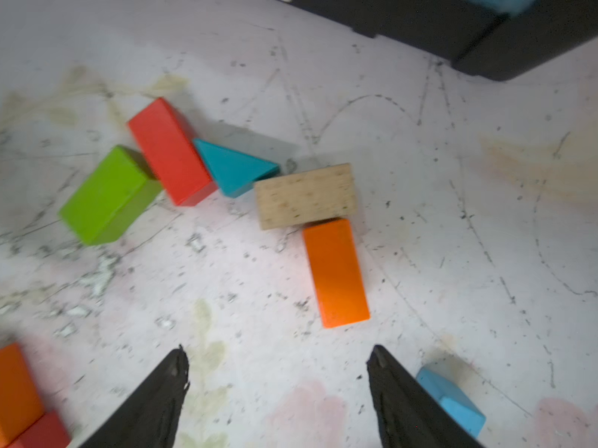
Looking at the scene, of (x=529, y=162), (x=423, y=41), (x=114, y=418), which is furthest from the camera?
(x=529, y=162)

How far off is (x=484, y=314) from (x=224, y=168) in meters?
0.20

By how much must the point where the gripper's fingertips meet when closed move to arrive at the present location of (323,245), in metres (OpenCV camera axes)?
(0.023, -0.037, 0.061)

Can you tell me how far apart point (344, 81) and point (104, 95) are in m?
0.18

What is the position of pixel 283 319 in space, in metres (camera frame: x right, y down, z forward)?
(-0.012, 0.066, 0.189)

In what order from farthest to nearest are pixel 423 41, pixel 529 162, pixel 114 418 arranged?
pixel 529 162 > pixel 423 41 > pixel 114 418

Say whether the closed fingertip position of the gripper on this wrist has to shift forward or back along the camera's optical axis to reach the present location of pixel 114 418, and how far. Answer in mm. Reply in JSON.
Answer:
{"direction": "back", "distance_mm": 36}

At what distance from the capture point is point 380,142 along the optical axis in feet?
0.60

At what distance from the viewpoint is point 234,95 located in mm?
179

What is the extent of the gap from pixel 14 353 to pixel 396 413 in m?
0.28

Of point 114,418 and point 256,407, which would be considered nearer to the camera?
point 114,418

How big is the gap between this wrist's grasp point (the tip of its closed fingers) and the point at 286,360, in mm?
105

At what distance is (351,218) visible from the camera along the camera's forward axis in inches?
7.33

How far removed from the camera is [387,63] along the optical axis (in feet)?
0.59

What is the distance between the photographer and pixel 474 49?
0.15 m

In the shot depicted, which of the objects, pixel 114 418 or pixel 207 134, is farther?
pixel 207 134

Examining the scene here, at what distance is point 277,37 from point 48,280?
248 millimetres

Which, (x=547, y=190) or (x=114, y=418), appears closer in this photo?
(x=114, y=418)

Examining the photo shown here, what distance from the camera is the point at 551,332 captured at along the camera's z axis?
195 mm

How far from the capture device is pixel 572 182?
190 mm

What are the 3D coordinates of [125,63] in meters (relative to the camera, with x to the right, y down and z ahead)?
(-0.130, -0.112, 0.175)

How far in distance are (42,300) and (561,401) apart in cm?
39.2

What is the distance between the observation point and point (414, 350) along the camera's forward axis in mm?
193

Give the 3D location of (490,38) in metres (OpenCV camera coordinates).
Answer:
(0.100, -0.092, 0.143)

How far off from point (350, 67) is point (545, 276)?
192 mm

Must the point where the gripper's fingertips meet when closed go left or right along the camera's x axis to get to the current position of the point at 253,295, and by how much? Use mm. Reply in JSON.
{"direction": "left", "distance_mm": 25}

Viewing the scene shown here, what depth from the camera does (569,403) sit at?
0.649 ft
